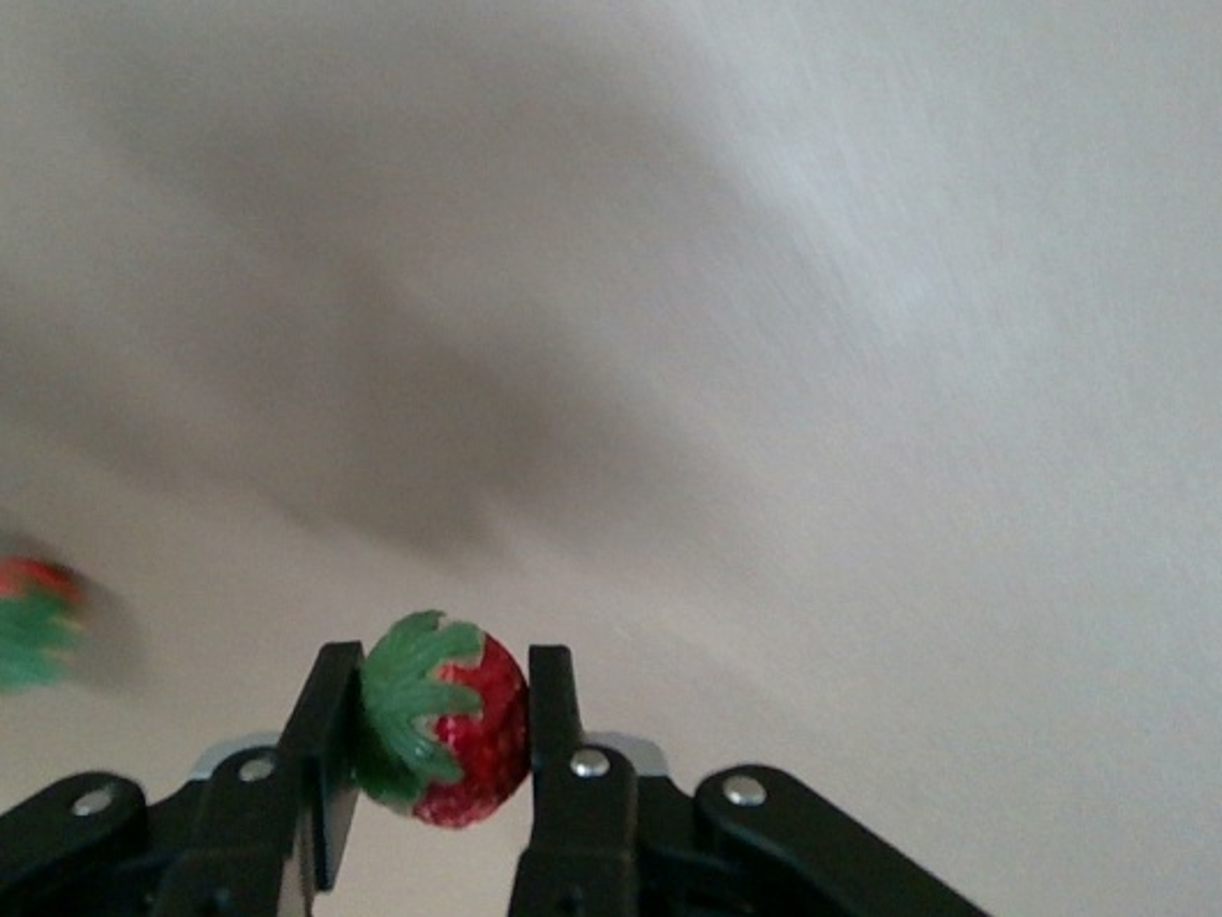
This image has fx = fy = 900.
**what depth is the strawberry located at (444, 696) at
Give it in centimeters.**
13.2 centimeters or so.

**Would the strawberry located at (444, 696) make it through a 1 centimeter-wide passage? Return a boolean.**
false

